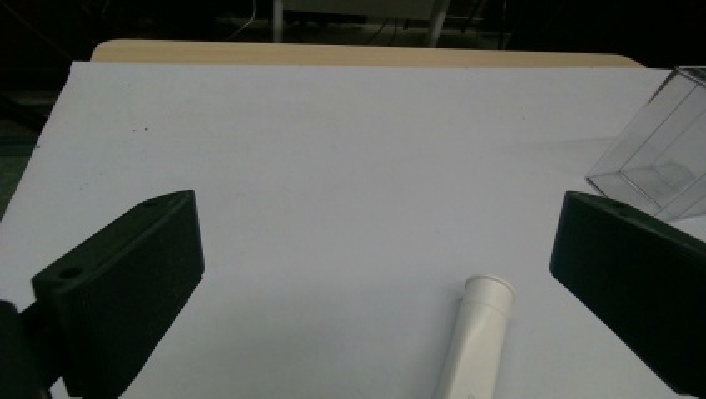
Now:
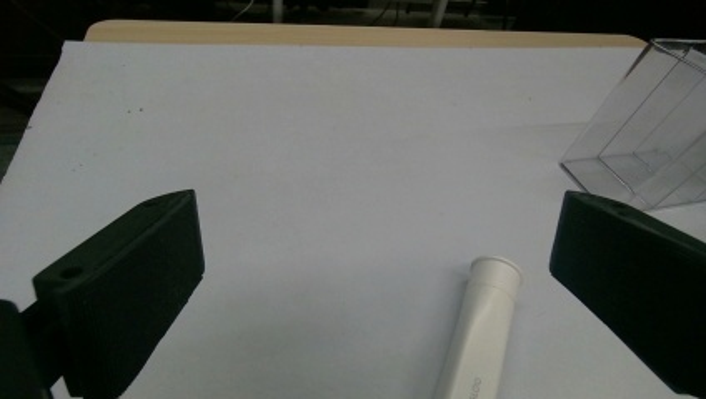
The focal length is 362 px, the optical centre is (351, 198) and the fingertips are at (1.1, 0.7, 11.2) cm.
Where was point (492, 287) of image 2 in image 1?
[485, 306]
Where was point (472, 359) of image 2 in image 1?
[465, 377]
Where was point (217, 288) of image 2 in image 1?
[216, 302]
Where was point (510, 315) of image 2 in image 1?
[503, 332]
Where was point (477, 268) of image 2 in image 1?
[470, 286]
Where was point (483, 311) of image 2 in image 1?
[476, 329]
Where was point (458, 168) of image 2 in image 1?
[457, 186]
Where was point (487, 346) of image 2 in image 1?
[480, 364]
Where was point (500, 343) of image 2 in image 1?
[492, 360]
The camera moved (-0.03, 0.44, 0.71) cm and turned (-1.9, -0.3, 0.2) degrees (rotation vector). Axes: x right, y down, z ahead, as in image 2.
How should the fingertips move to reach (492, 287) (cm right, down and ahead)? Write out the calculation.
Same point in image 1: (485, 306)
Lens distortion: small
Without the rotation = (485, 306) rotated by (1.9, 0.3, -0.2) degrees = (486, 293)
Disparity in x = 486 − 492 = -6 px, too small to triangulate
Depth ≈ 17.3 cm
Right of the camera = (x − centre x) × depth ÷ focal length = (492 − 351) × 17.3 ÷ 362 = 6.7 cm
Down from the camera = (y − centre y) × depth ÷ focal length = (287 − 198) × 17.3 ÷ 362 = 4.3 cm
Offset = (right, down, depth) − fingertips = (6.7, 4.3, 17.3) − (1.1, 0.7, 11.2) = (5.6, 3.6, 6.1) cm
Would the fingertips close on that exact spot? no
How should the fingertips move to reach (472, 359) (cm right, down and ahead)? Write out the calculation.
Same point in image 1: (465, 377)
Lens distortion: small
Without the rotation = (465, 377) rotated by (1.9, 0.3, -0.2) degrees = (466, 362)
Disparity in x = 466 − 472 = -6 px, too small to triangulate
Depth ≈ 15.1 cm
Right of the camera = (x − centre x) × depth ÷ focal length = (472 − 351) × 15.1 ÷ 362 = 5.0 cm
Down from the camera = (y − centre y) × depth ÷ focal length = (359 − 198) × 15.1 ÷ 362 = 6.7 cm
Offset = (right, down, depth) − fingertips = (5.0, 6.7, 15.1) − (1.1, 0.7, 11.2) = (3.9, 6.0, 3.9) cm
Would the fingertips close on that exact spot? no
